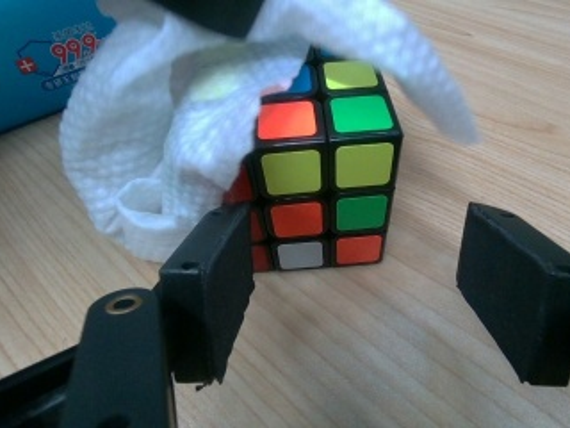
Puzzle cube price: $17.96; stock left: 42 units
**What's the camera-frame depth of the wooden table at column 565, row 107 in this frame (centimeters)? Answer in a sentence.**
Looking through the camera, the wooden table at column 565, row 107 is about 17.7 centimetres away.

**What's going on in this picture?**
Black gripper jaws are in front of a scrambled colour puzzle cube partly covered by a crumpled white tissue on a wooden surface, with a blue object at the upper left.

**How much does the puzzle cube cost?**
The puzzle cube costs $17.96.

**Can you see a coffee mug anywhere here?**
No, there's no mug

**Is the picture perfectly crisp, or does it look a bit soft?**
A bit soft and grainy

